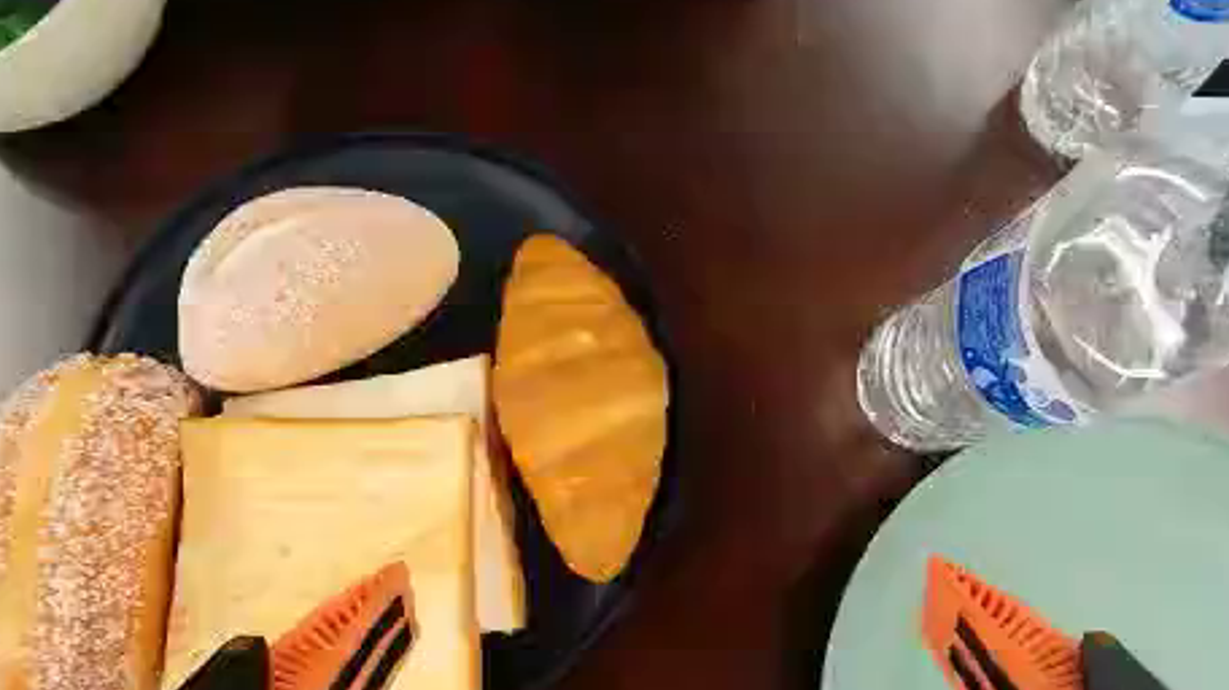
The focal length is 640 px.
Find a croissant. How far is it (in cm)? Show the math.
Position in the image: (578, 378)
Edges: (580, 254), (580, 575)
Size in pixels = 575 − 254 = 321 px
Real size ≈ 12.7 cm
Distance = focal length × real size / size in pixels = 640 × 12.7 / 321 = 25.3 cm
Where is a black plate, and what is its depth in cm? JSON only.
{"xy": [489, 195], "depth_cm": 28.6}
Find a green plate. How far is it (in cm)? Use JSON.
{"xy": [1146, 532], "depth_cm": 27.1}
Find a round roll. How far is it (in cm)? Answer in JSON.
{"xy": [52, 578], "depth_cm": 19.9}
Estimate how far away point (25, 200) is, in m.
0.291
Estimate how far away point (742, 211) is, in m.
0.298
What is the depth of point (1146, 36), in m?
0.232
